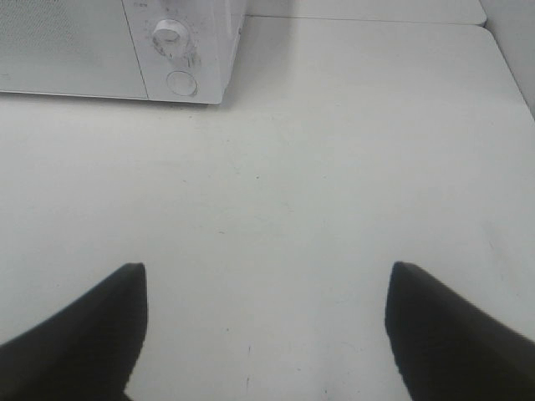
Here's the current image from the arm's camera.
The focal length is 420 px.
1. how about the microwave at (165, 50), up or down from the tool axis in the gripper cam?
Up.
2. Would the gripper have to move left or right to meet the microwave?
Left.
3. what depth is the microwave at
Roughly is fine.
447 millimeters.
